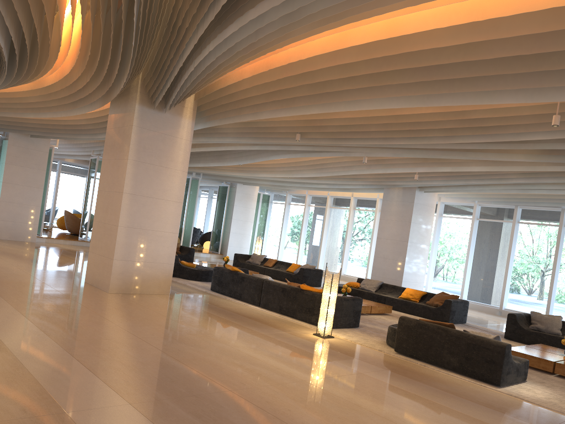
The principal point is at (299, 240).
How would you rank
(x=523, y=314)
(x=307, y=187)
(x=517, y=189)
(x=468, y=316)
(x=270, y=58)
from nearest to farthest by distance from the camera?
(x=270, y=58) < (x=523, y=314) < (x=517, y=189) < (x=468, y=316) < (x=307, y=187)

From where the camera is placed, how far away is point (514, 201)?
50.1 ft

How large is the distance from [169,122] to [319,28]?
185 inches

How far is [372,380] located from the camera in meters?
5.78

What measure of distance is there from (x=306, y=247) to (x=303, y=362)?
53.6 ft

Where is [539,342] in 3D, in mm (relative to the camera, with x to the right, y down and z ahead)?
(4902, 2078, 9999)

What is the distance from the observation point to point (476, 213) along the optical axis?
1643cm

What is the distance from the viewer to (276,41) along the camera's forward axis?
19.7 ft

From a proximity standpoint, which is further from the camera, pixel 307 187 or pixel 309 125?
pixel 307 187

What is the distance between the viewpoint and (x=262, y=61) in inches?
291

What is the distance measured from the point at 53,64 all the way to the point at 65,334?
5433 millimetres

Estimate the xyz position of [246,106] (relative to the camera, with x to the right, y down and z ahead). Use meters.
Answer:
(-0.95, -2.40, 8.78)

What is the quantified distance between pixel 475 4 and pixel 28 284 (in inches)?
324

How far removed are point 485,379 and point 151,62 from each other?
682 cm

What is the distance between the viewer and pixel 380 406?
4875 mm

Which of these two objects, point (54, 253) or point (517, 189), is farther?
point (54, 253)

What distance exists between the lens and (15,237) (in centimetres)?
1645

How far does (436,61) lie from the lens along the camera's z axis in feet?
18.5

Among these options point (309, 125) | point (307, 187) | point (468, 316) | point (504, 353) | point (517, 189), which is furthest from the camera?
point (307, 187)

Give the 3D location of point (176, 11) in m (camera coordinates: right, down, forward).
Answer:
(-1.41, -2.62, 5.61)

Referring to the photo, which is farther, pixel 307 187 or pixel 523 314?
pixel 307 187

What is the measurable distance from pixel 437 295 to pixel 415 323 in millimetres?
5529

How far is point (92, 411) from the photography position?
3.75 metres
